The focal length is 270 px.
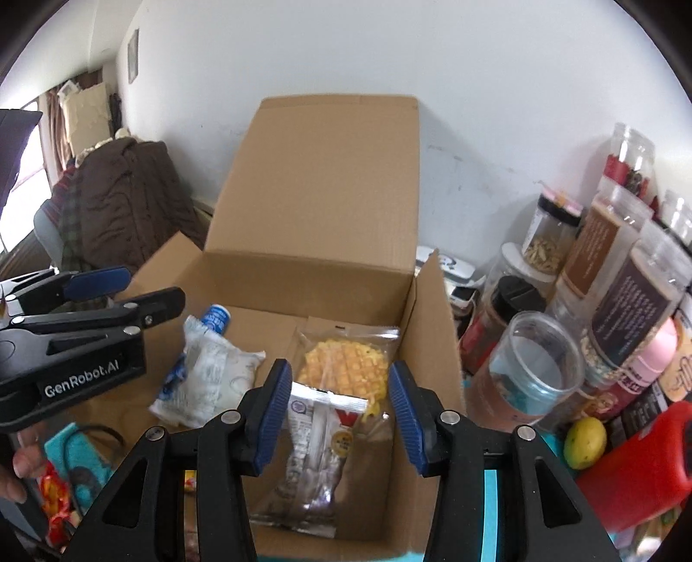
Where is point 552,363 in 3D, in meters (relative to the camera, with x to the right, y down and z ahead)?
(0.174, 0.056, 0.164)

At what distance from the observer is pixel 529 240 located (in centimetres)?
25.0

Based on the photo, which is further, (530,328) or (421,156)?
(421,156)

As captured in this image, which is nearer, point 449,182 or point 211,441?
point 211,441

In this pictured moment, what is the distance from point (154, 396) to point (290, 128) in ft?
1.130

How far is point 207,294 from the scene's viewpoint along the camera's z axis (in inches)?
11.35

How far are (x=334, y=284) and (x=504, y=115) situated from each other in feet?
0.954

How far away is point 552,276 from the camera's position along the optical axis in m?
0.234

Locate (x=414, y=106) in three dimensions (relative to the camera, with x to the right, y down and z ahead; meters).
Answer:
(0.094, -0.247, 0.274)

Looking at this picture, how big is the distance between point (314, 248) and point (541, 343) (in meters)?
0.232

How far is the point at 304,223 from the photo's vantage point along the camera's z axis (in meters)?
0.266

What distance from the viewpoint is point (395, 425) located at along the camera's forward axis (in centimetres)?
21.0

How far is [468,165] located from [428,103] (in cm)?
10.0

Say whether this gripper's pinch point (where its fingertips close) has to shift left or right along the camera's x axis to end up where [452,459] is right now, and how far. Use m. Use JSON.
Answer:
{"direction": "right", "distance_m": 0.028}

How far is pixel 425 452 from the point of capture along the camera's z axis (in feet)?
0.209

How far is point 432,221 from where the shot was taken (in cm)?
37.1

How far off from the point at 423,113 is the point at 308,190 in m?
0.196

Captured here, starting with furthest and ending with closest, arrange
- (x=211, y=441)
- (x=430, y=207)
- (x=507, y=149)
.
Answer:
(x=430, y=207), (x=507, y=149), (x=211, y=441)

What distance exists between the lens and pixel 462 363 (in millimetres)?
282

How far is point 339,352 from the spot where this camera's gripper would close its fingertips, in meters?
0.118

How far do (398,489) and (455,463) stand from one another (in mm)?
132

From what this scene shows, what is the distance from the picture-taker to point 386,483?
180 mm

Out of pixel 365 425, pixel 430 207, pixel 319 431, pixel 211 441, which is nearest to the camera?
pixel 211 441

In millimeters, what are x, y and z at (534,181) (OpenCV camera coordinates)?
(234, -139, 239)

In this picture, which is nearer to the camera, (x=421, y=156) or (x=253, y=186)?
(x=253, y=186)

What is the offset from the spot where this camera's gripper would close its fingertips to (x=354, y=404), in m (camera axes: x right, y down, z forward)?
(0.009, 0.053, 0.076)

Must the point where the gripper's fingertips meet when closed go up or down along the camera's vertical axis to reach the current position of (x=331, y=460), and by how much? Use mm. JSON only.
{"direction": "down", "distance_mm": 84}
